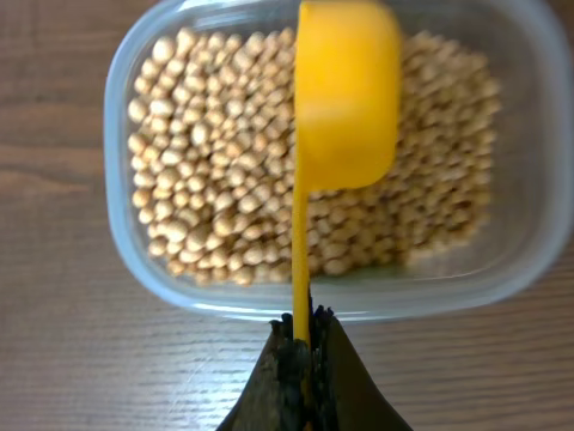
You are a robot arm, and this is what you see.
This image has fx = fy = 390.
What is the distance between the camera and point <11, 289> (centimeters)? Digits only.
22.4

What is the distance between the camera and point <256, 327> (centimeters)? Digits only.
21.1

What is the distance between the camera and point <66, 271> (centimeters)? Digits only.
22.1

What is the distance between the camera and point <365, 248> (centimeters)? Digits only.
15.8

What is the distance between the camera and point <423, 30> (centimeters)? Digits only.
15.1

